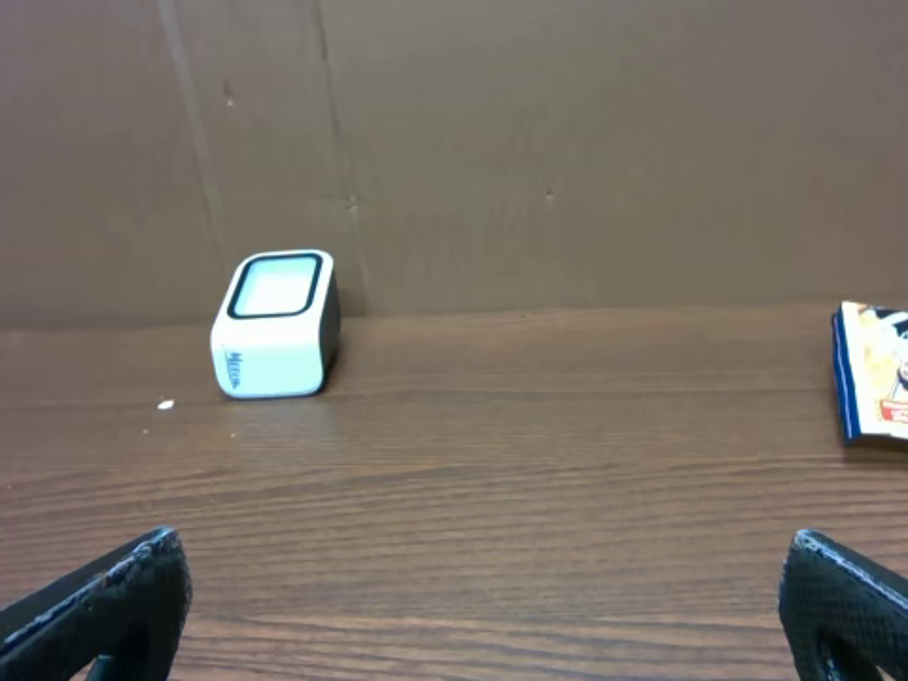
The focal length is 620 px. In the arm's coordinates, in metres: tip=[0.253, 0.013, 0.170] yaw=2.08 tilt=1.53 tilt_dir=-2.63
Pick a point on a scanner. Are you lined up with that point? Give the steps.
Scanner: pixel (275, 326)
Spot straight below the gripper: below the picture
Gap right in the picture ~ -0.176 m
Gap up in the picture ~ 0.376 m
Picture right, in the arm's axes = (cos(yaw), sin(yaw)) = (cos(2.08), sin(2.08)) = (-0.487, 0.873)
Picture up, in the arm's axes = (-sin(yaw), cos(yaw)) = (-0.873, -0.487)
Move = gap right * picture right + gap up * picture up = -0.176 * (-0.487, 0.873) + 0.376 * (-0.873, -0.487) = (-0.243, -0.337) m
Target = tip + move = (0.253, 0.013) + (-0.243, -0.337) = (0.010, -0.324) m
Length of the move = sqrt((-0.243)**2 + (-0.337)**2) = 0.415 m
Lined up (within 0.02 m)? 0.415 >= 0.02, so no
